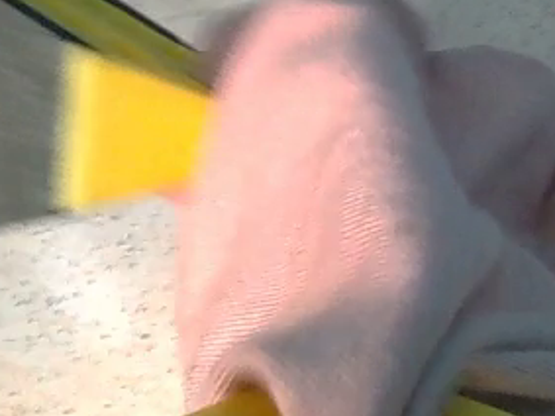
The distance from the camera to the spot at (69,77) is 6 inches.
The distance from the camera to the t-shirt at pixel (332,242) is 4 inches.
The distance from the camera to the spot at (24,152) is 6 inches.
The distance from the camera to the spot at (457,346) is 3 inches.
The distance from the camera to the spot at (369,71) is 4 inches.
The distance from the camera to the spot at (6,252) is 18 inches.
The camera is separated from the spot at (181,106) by 6 inches.
